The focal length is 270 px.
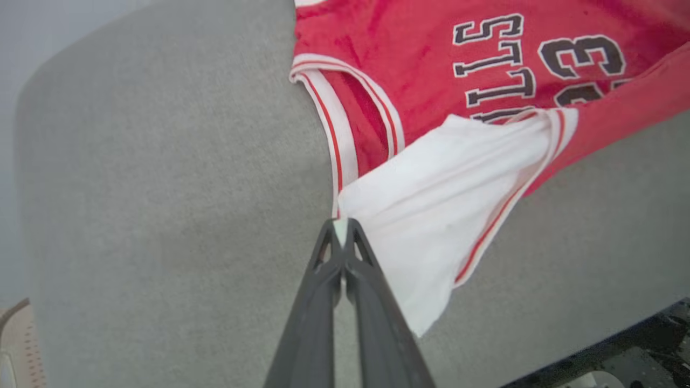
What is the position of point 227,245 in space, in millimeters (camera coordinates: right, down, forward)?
(-109, 55, 247)

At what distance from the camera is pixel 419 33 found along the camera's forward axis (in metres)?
0.273

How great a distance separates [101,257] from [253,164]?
0.193 meters

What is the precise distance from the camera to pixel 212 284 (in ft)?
0.793

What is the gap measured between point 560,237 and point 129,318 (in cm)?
40.3

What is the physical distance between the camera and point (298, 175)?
0.251 meters

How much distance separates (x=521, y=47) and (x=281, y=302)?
13.09 inches

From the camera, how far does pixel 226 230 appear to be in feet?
0.820

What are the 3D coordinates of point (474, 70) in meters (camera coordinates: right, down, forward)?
(0.126, -0.114, 0.259)

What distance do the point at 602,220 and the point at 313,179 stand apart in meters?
0.256

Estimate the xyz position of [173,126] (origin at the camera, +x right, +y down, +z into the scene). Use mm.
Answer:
(-187, -66, 287)

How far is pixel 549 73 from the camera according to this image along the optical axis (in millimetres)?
246

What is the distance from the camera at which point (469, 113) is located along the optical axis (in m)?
0.251

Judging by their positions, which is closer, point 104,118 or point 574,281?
point 574,281

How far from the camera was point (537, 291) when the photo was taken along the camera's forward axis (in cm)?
22.2

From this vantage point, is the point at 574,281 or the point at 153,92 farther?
the point at 153,92

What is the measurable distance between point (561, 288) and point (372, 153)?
7.90 inches

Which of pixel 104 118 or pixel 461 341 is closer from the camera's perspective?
pixel 461 341

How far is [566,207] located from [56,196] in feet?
1.746

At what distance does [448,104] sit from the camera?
254 millimetres

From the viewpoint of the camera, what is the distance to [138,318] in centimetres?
24.8
